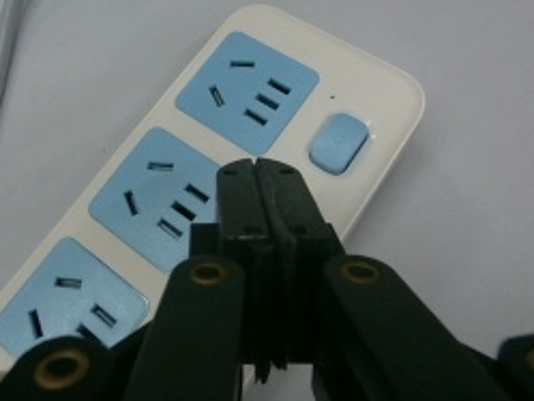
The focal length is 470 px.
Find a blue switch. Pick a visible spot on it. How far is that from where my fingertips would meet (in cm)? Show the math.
Where the fingertips would meet: at (256, 196), depth ≈ 11.4 cm
Blue switch: at (344, 131), depth ≈ 13.5 cm
Ahead = object depth − fingertip depth = 13.5 − 11.4 = 2.1 cm
Right of the fingertips ≈ 2.7 cm
Down from the fingertips ≈ -1.7 cm
Straight-line distance = √(ahead² + right² + down²) = √(2.1² + 2.7² + (-1.7)²) = 3.8 cm
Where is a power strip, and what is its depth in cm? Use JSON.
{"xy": [282, 95], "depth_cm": 14.4}
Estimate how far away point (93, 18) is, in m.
0.20
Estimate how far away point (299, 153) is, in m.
0.14
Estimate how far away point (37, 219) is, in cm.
17.2
